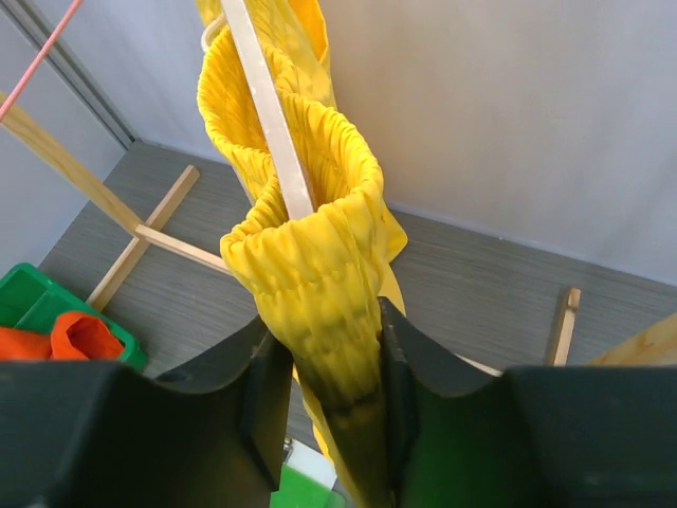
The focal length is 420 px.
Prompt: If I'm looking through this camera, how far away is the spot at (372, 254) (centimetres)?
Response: 9.9 centimetres.

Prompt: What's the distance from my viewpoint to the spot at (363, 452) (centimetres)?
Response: 11.1 centimetres.

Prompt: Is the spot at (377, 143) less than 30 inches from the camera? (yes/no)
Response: Yes.

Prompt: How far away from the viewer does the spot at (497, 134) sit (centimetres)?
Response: 42.5 centimetres.

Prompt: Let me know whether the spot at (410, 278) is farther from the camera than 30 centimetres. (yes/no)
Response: Yes.

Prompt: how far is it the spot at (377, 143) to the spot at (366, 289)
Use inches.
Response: 17.4 inches.

